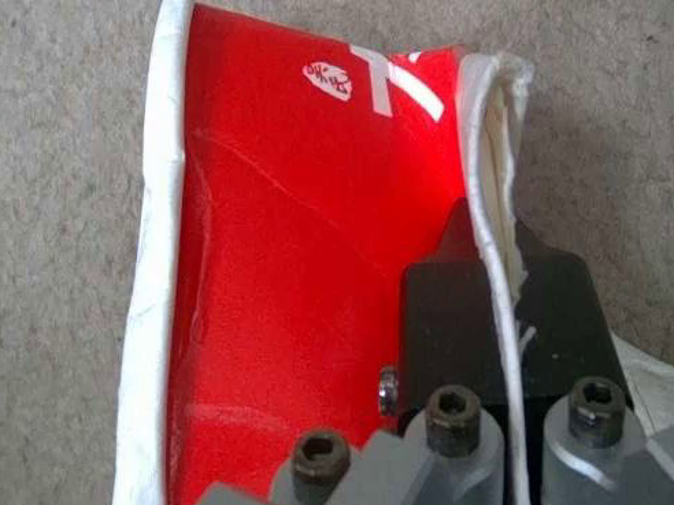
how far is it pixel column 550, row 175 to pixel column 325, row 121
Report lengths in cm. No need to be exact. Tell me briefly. From pixel column 550, row 175 to pixel column 325, row 121 it is 5 cm.
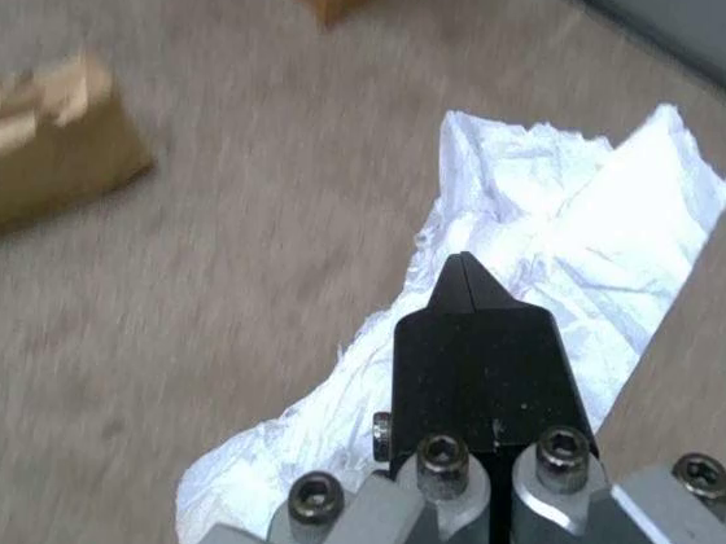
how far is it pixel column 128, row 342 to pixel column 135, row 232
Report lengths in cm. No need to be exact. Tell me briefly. From pixel column 128, row 342 to pixel column 135, row 232 it is 8 cm.
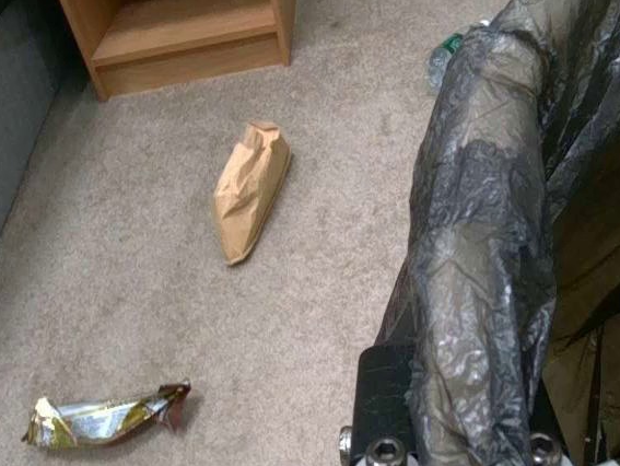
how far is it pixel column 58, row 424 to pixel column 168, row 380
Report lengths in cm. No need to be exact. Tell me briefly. From pixel column 58, row 424 to pixel column 168, row 380 it is 12 cm.
